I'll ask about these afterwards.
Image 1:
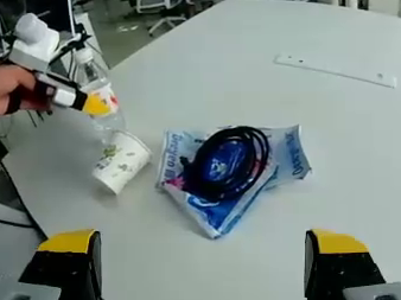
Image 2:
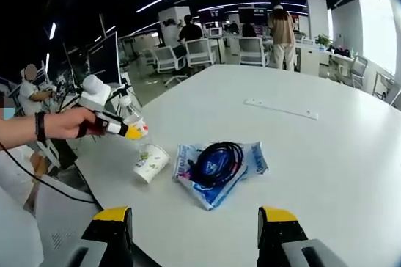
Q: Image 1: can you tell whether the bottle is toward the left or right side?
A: left
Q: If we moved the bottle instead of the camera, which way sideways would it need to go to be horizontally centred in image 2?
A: right
